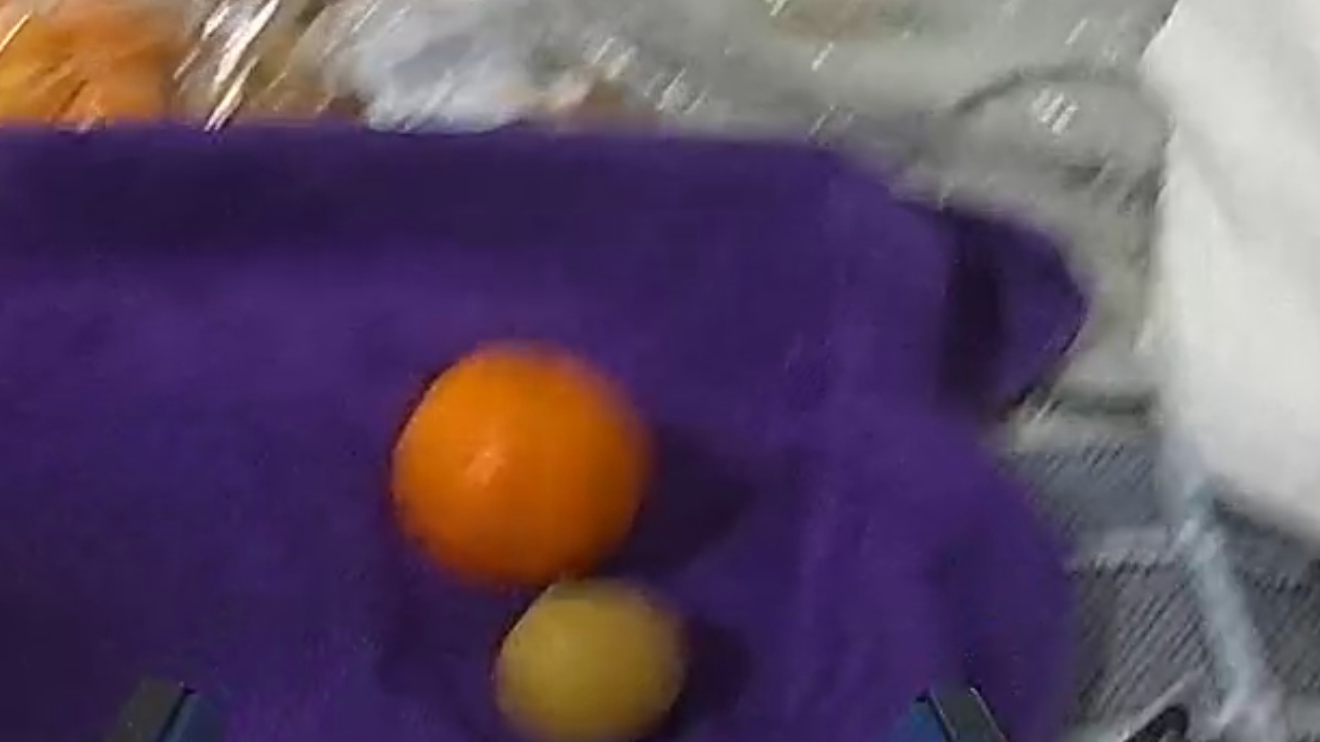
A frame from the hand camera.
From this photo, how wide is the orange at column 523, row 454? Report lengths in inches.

1.6

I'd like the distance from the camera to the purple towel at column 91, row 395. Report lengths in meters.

0.280

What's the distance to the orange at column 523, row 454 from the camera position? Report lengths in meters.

0.217

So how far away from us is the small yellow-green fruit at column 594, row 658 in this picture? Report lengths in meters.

0.200

